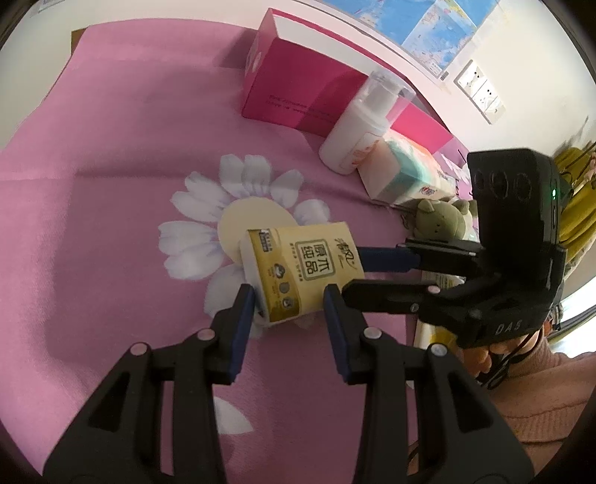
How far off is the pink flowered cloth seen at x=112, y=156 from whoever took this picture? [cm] 13cm
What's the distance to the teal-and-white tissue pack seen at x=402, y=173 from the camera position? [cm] 19cm
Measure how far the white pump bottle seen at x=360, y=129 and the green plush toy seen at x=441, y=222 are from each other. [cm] 12cm
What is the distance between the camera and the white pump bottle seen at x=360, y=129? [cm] 18cm
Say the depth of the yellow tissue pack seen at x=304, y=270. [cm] 13cm
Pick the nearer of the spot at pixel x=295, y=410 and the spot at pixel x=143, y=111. the spot at pixel x=295, y=410
